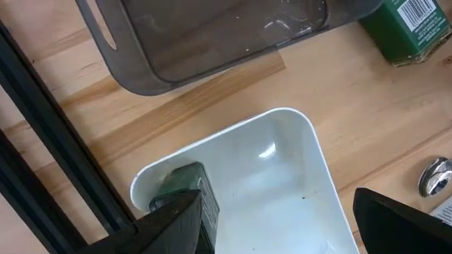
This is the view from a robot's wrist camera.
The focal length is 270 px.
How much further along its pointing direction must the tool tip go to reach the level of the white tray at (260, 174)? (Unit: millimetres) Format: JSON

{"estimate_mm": 156}

